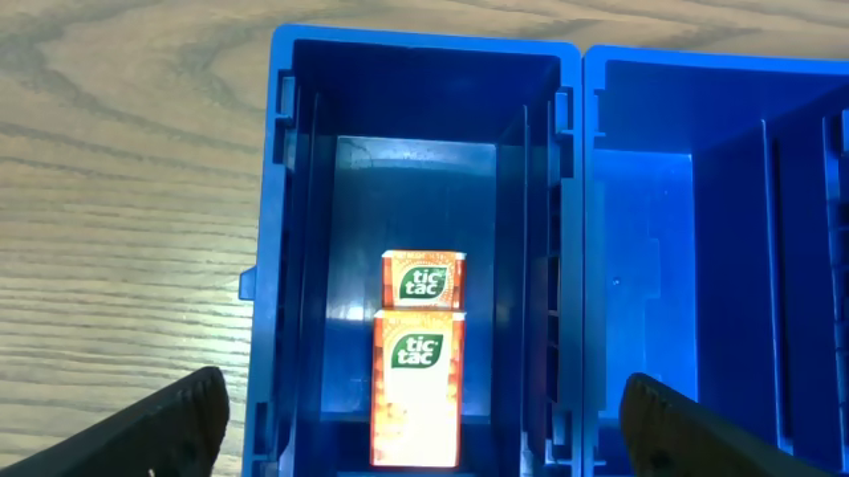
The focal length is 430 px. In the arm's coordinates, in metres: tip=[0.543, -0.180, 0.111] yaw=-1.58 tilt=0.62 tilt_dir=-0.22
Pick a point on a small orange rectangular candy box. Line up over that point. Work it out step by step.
Small orange rectangular candy box: at (417, 379)
Going straight down, the gripper lands at: (403, 361)
Gap right in the image ≈ 0.005 m
Gap up in the image ≈ -0.007 m
Image right, in the arm's axes = (cos(yaw), sin(yaw)) = (cos(-1.58), sin(-1.58)) = (-0.009, -1.000)
Image up, in the arm's axes = (-sin(yaw), cos(yaw)) = (1.000, -0.009)
Move = gap right · image right + gap up · image up = 0.005 · (-0.009, -1.000) + (-0.007) · (1.000, -0.009) = (-0.007, -0.005) m
Goal = tip + move = (0.543, -0.180) + (-0.007, -0.005) = (0.536, -0.185) m
Distance to move = √((-0.007)² + (-0.005)²) = 0.009 m
Already lined up (within 0.02 m)? 0.009 < 0.02, so yes
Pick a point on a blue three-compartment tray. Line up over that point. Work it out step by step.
Blue three-compartment tray: at (626, 172)
Going straight down, the gripper lands at: (403, 361)
Gap right in the image ≈ 0.111 m
Gap up in the image ≈ 0.086 m
Image right, in the arm's axes = (cos(yaw), sin(yaw)) = (cos(-1.58), sin(-1.58)) = (-0.009, -1.000)
Image up, in the arm's axes = (-sin(yaw), cos(yaw)) = (1.000, -0.009)
Move = gap right · image right + gap up · image up = 0.111 · (-0.009, -1.000) + 0.086 · (1.000, -0.009) = (0.085, -0.112) m
Goal = tip + move = (0.543, -0.180) + (0.085, -0.112) = (0.628, -0.292) m
Distance to move = √(0.085² + (-0.112)²) = 0.141 m
Already lined up (within 0.02 m)? 0.141 ≥ 0.02, so no
